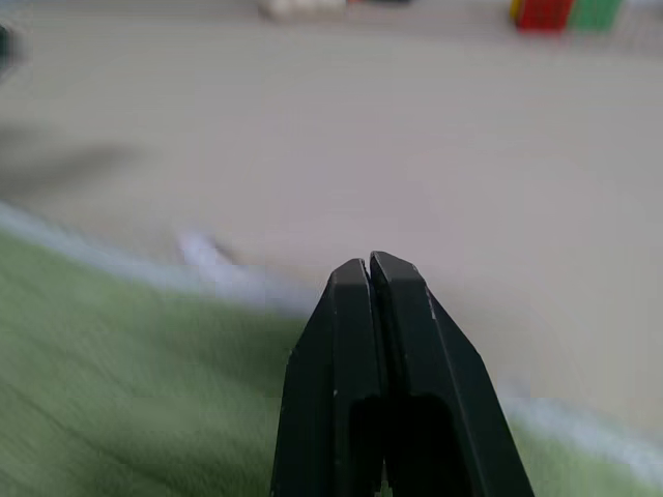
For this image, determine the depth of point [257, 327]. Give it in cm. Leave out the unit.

11.5

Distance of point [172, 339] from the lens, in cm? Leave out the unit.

11.6

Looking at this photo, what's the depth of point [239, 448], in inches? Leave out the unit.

3.7

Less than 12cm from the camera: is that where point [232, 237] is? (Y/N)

N

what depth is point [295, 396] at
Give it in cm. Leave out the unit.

6.1

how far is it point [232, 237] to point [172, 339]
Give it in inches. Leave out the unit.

1.9

